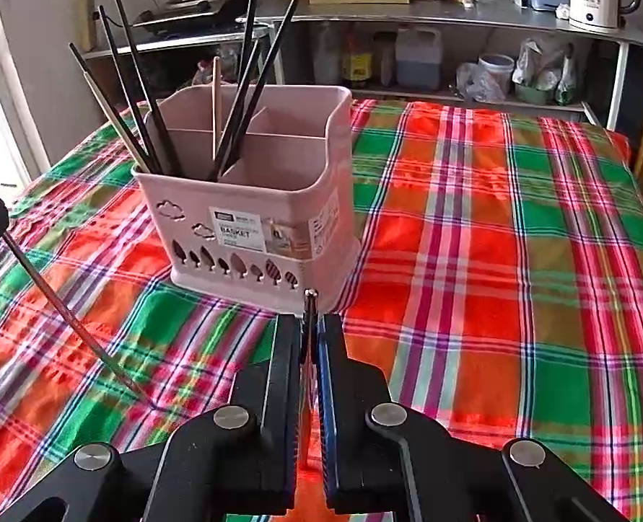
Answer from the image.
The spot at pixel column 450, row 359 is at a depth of 11.1 inches.
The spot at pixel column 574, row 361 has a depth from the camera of 10.4 inches.
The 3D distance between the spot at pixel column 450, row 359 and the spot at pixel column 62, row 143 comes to 60.2 inches.
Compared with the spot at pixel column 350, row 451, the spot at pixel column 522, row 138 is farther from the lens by 16.4 inches.
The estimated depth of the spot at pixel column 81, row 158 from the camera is 22.0 inches.
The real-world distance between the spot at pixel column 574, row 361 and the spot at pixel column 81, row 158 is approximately 24.8 inches.
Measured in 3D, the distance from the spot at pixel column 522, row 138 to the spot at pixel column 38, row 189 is 24.9 inches.
